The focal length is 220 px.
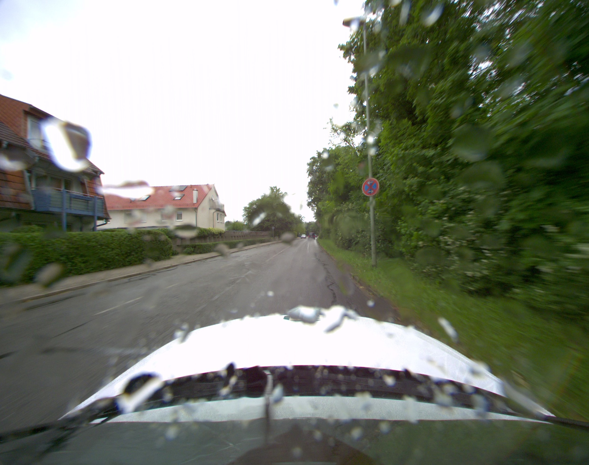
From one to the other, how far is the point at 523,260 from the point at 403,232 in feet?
10.9

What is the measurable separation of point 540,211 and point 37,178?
19756 mm

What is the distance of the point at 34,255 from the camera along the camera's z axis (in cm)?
793

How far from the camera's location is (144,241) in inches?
502

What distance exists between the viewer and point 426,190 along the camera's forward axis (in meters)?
5.73

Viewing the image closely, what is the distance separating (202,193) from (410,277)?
111ft

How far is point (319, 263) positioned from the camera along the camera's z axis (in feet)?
35.5

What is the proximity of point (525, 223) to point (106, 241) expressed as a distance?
14759 millimetres

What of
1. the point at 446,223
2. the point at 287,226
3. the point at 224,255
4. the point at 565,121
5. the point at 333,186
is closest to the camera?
the point at 565,121

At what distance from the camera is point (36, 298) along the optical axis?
6073 millimetres

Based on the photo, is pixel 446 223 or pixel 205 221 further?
pixel 205 221

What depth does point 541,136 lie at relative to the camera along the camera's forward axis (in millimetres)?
2299

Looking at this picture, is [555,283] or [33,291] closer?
[555,283]

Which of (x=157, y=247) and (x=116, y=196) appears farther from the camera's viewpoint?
(x=116, y=196)

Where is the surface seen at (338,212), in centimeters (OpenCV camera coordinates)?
(309, -140, 1709)

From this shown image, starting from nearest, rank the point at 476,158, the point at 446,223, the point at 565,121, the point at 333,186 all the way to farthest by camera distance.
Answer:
the point at 565,121, the point at 476,158, the point at 446,223, the point at 333,186

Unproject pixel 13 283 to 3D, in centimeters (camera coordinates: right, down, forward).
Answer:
(-957, 174, 741)

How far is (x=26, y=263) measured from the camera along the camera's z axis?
772cm

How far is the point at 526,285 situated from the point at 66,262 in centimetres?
1411

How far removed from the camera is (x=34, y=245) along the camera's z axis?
8.01 m

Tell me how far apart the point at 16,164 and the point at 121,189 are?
29.3 metres

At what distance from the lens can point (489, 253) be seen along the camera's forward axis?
12.1 feet

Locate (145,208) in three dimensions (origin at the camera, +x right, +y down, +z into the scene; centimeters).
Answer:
(-2118, -313, 3042)
